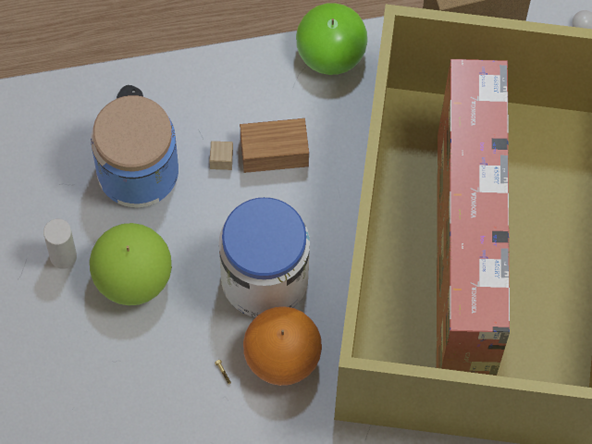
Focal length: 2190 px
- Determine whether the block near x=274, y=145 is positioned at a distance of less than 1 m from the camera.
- nope
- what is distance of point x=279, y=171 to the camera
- 2.3 m
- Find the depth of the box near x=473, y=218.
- 2.1 m
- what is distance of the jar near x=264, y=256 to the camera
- 2.1 m
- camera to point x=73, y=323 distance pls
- 2.2 m
